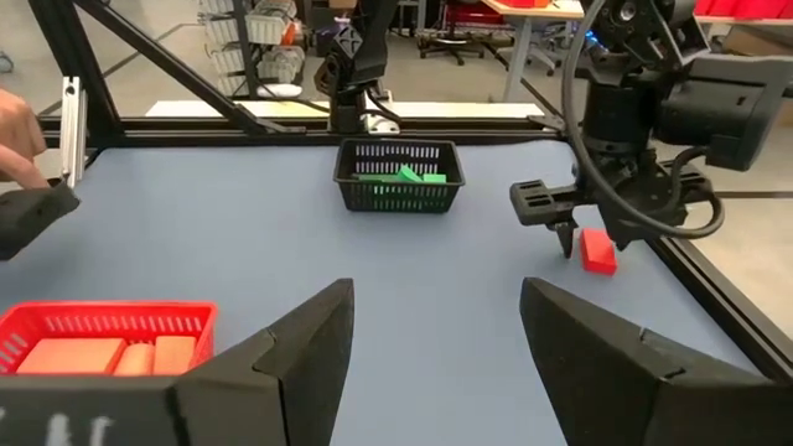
Q1. sideways and vertical correction to aim the gripper at the red tray at (x=136, y=321)?
A1. Jog 207 mm left and 117 mm down.

Q2. Give me the fingertip distance to the green block at (x=430, y=177).
A2. Distance is 390 mm.

Q3. Where along the depth axis is the red block at (x=599, y=258), counting from the camera?
A3. 422 mm from the camera.

Q4. tcp to the red tray at (x=136, y=321) along the approach axis, how far
A4. The red tray at (x=136, y=321) is 159 mm ahead.

